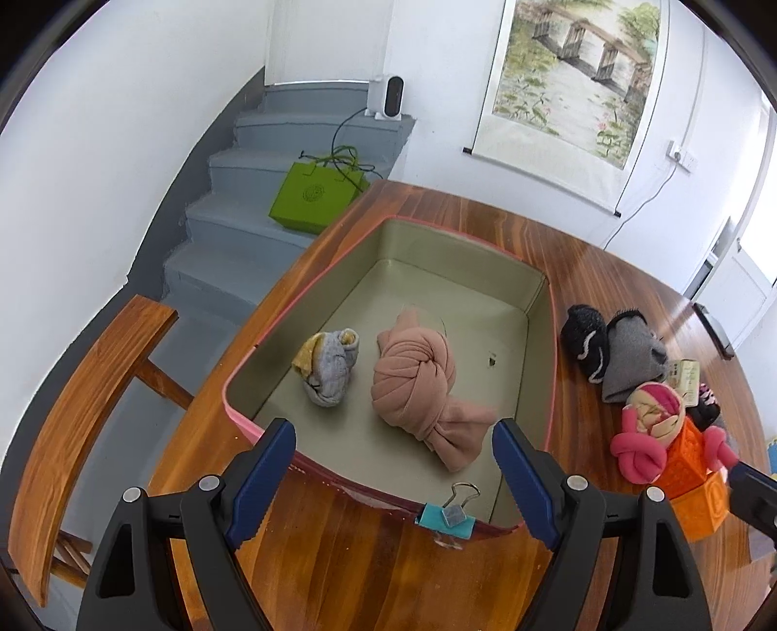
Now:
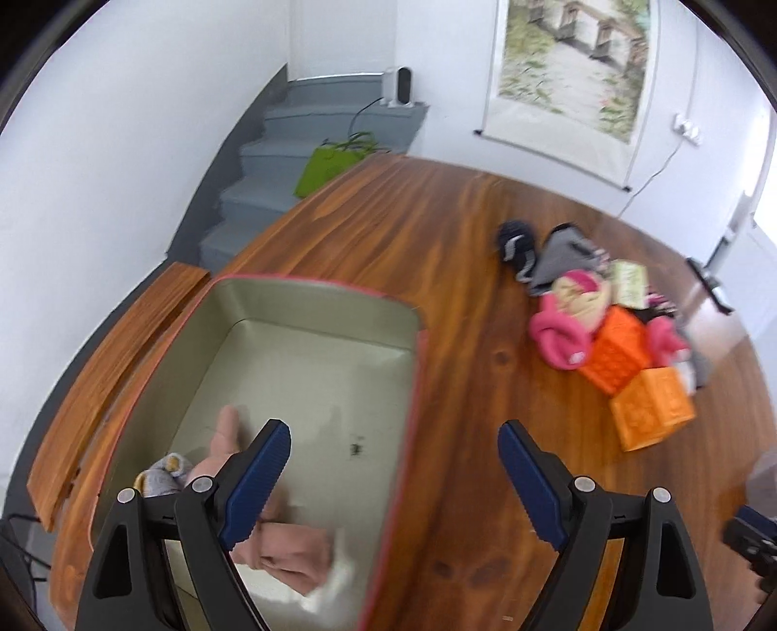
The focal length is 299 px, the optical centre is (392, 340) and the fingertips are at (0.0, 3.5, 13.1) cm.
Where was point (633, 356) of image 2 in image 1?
[695, 470]
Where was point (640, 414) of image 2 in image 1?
[694, 519]
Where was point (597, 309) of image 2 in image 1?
[676, 431]
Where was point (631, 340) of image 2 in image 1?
[693, 452]
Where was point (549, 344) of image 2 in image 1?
[629, 464]
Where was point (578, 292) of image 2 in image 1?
[660, 413]
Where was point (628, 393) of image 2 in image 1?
[685, 500]
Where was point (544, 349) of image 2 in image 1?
[623, 467]
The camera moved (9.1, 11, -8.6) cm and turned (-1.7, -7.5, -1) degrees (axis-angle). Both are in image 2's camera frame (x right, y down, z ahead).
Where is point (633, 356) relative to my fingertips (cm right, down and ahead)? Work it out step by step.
Same point in image 1: (695, 470)
Lens distortion: too large to triangulate
Depth by eye: about 19.4 cm
Right of the camera: about 20.6 cm
Down from the camera: about 1.3 cm
From the fingertips = (right, down, depth) - fingertips = (20.6, 1.3, 19.4) - (0.0, 3.5, 13.1) = (20.6, -2.2, 6.3) cm
Is that point where the fingertips would close? no
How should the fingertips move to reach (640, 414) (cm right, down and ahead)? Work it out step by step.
Same point in image 1: (694, 519)
Lens distortion: too large to triangulate
Depth by eye: about 17.8 cm
Right of the camera: about 20.5 cm
Down from the camera: about 6.1 cm
From the fingertips = (right, down, depth) - fingertips = (20.5, 6.1, 17.8) - (0.0, 3.5, 13.1) = (20.5, 2.6, 4.7) cm
Is that point where the fingertips would close? no
